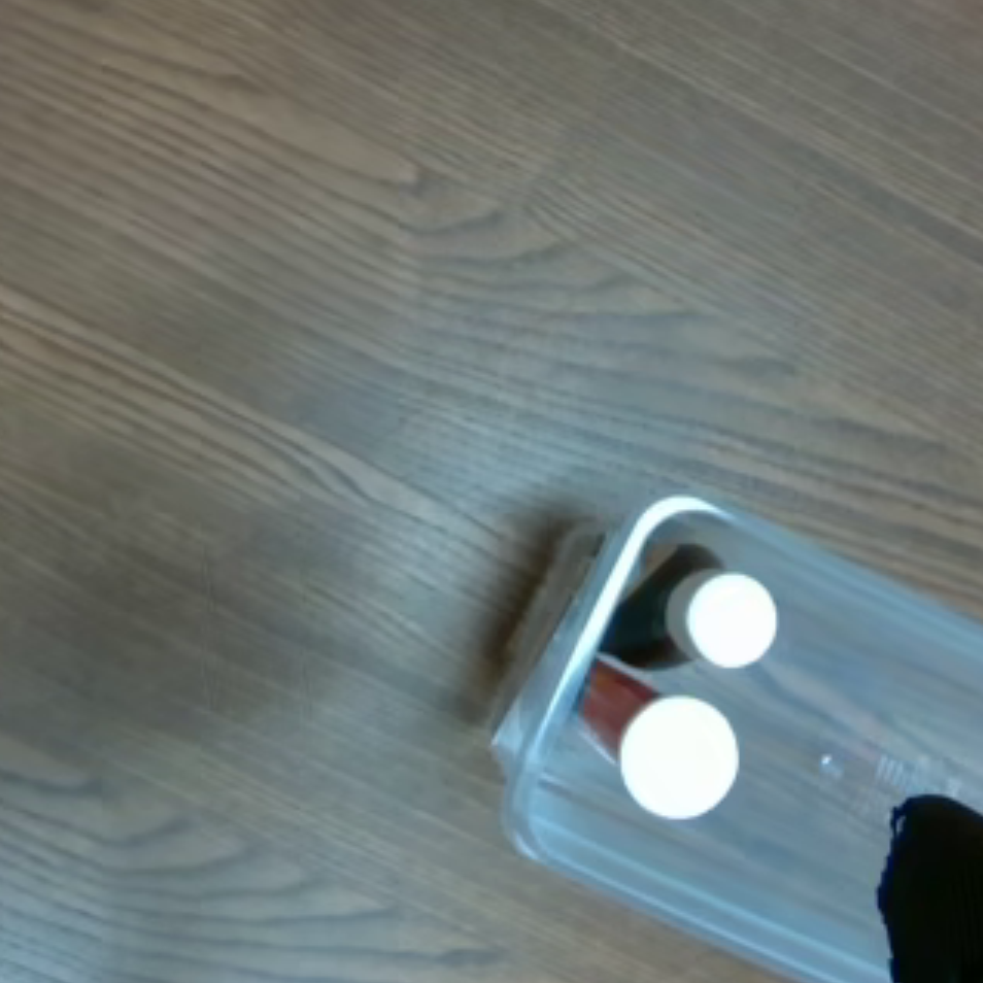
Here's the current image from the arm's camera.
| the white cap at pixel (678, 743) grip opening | 3.4 cm |
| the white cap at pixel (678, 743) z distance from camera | 28.4 cm |
